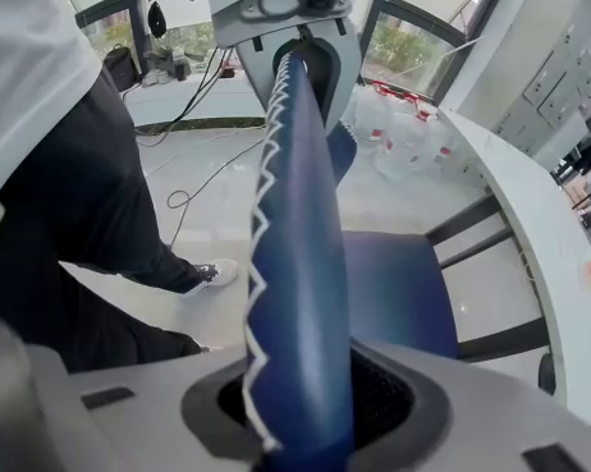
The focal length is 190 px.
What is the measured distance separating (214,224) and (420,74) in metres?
2.155

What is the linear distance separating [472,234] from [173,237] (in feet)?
6.513

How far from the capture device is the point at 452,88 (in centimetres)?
118.3

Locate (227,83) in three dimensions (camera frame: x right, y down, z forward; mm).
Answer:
(-488, -1027, 1098)

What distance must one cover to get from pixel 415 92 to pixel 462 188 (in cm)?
103.4

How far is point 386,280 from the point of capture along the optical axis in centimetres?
42.7

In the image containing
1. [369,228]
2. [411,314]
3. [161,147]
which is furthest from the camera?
[161,147]

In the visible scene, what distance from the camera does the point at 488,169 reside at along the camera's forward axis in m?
0.221

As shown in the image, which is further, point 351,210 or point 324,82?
point 351,210

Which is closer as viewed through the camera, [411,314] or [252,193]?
[411,314]

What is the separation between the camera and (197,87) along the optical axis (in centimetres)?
109.9

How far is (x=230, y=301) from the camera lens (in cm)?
81.3

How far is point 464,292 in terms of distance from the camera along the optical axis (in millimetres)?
875

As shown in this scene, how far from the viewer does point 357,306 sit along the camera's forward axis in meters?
0.375

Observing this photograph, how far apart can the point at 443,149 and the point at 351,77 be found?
5.701 feet

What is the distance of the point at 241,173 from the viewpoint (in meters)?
1.159

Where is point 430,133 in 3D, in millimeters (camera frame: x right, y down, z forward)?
(848, -669, 976)

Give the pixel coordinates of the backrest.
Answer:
(299, 234)
